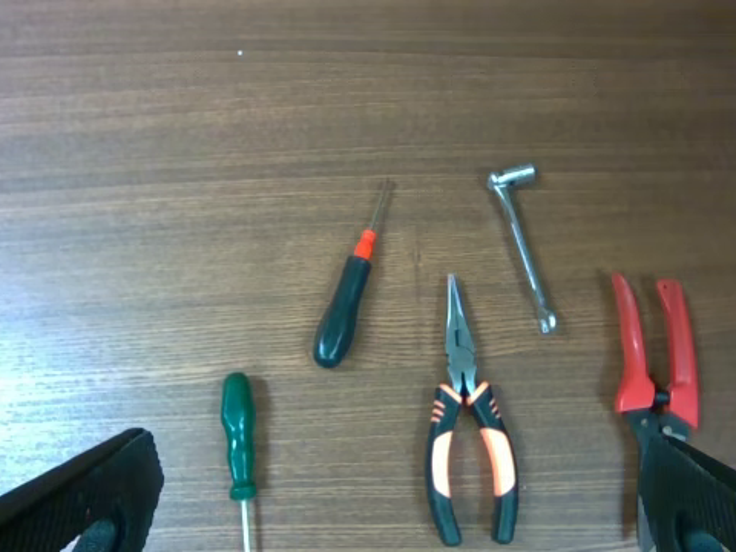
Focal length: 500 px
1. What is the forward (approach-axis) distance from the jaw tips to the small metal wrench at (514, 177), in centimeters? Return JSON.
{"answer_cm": 29.8}
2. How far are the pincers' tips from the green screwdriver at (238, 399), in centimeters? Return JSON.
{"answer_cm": 22.7}
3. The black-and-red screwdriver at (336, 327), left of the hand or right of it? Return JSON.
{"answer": "left"}
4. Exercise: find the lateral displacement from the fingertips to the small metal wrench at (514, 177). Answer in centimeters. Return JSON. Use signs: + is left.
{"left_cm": -8.5}
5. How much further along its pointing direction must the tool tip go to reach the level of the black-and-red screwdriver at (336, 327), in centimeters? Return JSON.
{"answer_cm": 20.0}
